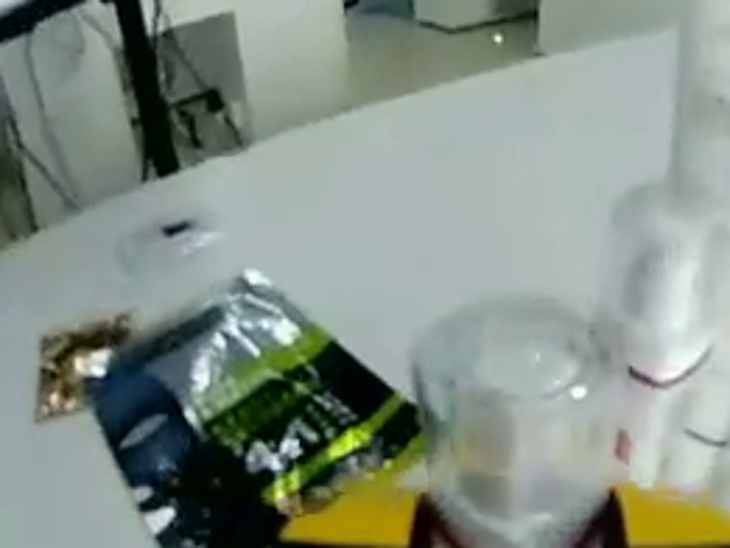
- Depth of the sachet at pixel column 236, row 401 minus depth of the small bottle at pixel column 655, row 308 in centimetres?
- ~12.4 cm
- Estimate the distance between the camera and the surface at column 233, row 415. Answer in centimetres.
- ~24.5 cm
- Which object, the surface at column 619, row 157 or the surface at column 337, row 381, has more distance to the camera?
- the surface at column 619, row 157
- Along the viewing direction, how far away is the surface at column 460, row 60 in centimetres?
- ~298.0 cm
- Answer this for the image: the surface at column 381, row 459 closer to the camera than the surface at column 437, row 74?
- yep
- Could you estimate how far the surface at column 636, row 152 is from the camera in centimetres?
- ~39.6 cm
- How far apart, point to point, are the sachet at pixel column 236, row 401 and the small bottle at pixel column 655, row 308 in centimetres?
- ~18.4 cm
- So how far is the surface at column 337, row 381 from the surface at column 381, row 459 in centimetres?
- ~4.6 cm
